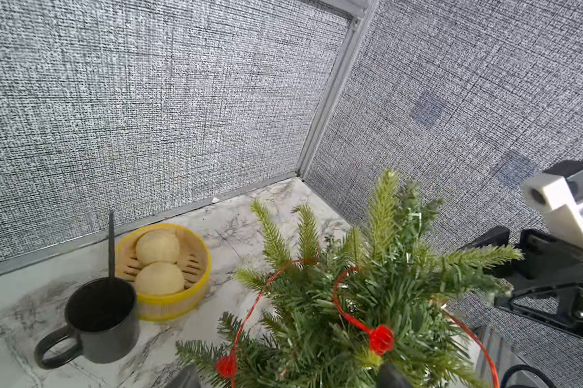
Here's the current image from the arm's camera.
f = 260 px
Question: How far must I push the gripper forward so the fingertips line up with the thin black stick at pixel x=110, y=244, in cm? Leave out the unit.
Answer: 24.7

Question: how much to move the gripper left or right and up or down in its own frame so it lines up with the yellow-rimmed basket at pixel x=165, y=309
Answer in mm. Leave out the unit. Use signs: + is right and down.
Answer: [-194, 220]

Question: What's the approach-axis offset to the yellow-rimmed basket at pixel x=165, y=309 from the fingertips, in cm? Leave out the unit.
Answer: 26.7

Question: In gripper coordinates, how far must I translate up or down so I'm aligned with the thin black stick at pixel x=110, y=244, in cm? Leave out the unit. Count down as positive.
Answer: 9.1

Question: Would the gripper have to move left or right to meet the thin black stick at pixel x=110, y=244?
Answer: left

